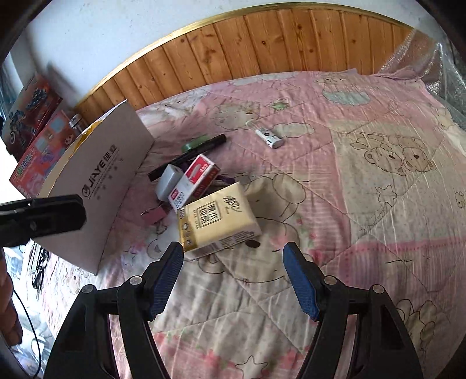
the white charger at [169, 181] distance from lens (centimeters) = 19.4
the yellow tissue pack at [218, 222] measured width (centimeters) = 6.4
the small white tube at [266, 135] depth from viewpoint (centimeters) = 21.8
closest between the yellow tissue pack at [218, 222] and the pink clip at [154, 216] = yellow tissue pack
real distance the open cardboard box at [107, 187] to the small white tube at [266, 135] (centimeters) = 23.3
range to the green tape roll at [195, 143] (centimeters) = 25.0
